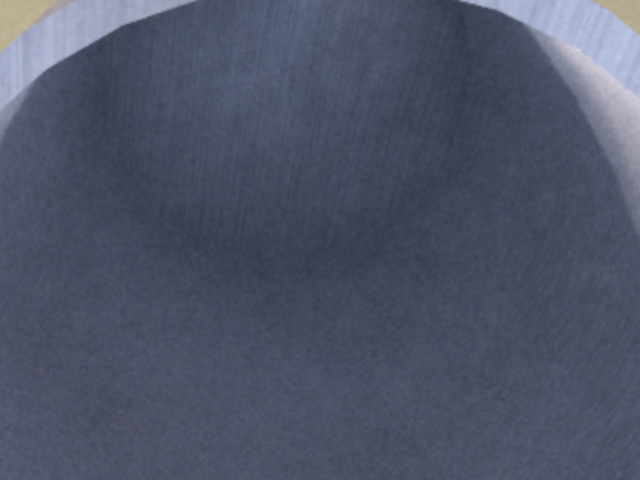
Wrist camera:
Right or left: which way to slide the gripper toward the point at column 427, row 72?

right

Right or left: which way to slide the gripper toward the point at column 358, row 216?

right

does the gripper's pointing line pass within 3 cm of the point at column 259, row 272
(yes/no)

yes

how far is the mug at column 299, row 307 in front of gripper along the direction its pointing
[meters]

0.055 m

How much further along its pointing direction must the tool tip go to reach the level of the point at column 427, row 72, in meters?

0.075 m

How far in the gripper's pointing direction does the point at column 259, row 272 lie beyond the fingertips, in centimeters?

7.0 cm

